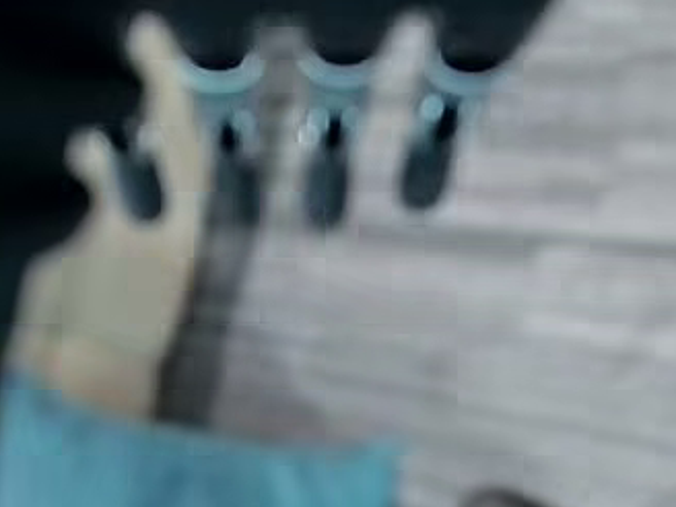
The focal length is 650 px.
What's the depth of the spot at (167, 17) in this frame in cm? Somewhere near 9.2 cm.
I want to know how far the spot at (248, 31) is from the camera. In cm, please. Its depth is about 10.1 cm.
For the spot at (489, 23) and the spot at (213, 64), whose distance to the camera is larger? The more distant is the spot at (213, 64).
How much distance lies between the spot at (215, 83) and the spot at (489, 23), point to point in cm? Looks like 5.8 cm.
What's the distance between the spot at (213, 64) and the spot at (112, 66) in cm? Around 5.1 cm, point to point.
